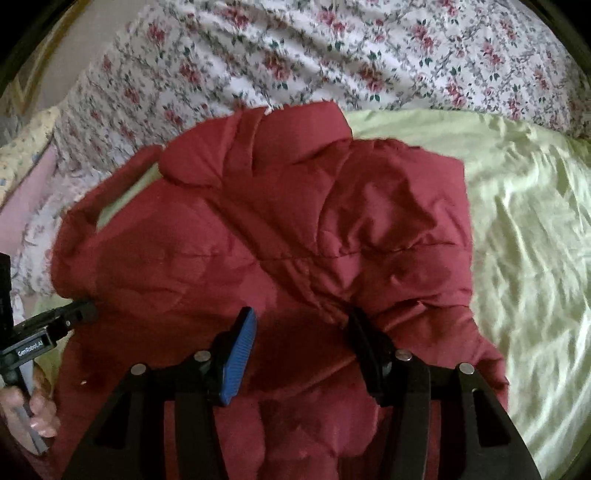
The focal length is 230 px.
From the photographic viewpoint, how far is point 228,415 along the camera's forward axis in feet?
0.38

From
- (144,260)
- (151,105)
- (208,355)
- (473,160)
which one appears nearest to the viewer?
(208,355)

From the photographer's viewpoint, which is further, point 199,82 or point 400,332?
point 199,82

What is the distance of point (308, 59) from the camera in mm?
244

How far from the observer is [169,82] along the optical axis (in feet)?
0.86

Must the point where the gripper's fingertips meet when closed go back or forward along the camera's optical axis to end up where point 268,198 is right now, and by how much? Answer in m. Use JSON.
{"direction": "forward", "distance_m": 0.031}

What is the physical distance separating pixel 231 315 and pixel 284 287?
4.1 centimetres

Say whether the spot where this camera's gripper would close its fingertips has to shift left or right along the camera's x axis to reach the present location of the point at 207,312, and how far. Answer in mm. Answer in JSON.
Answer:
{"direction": "left", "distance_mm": 64}

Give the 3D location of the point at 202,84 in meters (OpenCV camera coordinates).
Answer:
(-0.161, -0.278, 0.273)

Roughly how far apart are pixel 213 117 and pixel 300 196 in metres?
0.31

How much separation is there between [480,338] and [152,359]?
0.706 feet

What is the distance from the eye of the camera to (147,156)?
335 mm

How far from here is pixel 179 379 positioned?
0.06m

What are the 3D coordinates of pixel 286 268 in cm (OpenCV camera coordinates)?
(-0.9, 1.1, 15.2)

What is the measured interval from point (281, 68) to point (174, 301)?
0.34 m

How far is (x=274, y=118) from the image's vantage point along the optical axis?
232 mm

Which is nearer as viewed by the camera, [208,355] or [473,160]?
[208,355]

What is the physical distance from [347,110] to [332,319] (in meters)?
0.33

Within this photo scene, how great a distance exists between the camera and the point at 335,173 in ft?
0.47

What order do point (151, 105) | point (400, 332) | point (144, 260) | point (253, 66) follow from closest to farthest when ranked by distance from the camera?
point (400, 332) → point (144, 260) → point (253, 66) → point (151, 105)

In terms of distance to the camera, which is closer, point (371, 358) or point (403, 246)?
point (371, 358)

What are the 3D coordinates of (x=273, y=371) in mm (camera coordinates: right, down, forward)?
(-15, 69, 118)

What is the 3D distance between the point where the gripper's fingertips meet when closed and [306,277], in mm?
27

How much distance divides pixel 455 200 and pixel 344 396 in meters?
0.14

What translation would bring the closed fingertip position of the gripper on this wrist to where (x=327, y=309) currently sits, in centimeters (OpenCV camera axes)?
(1.6, -0.2, 0.7)

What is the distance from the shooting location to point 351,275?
0.14 m

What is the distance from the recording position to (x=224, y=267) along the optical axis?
156 millimetres
